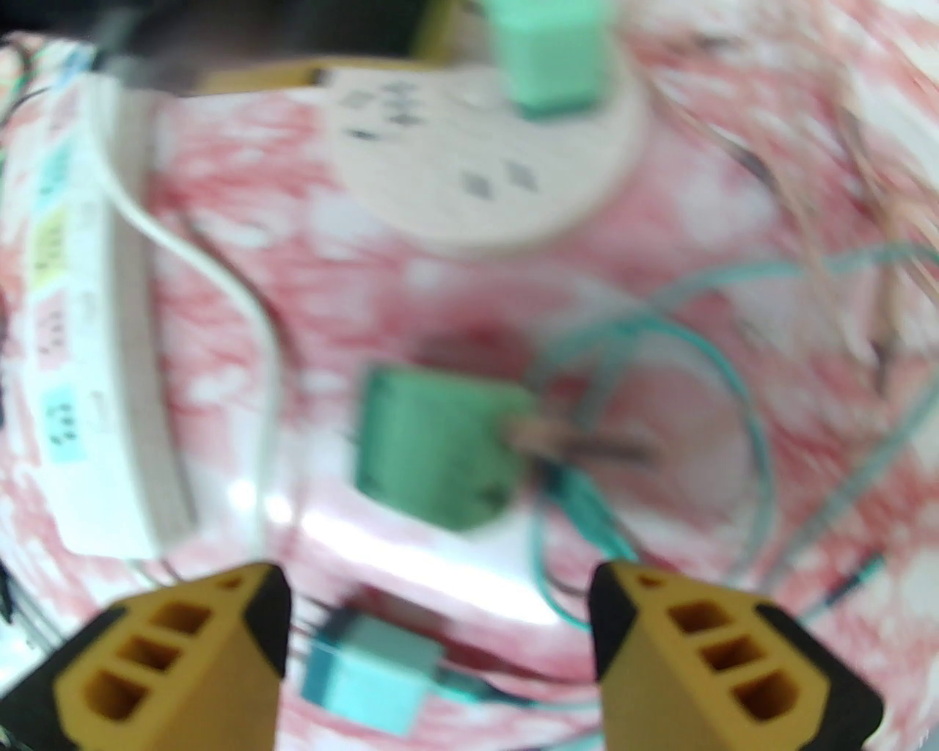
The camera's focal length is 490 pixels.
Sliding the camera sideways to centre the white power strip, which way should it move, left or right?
left
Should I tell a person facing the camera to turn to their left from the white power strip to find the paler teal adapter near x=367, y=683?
yes
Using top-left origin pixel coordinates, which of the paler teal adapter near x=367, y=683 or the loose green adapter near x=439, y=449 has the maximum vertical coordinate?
the paler teal adapter
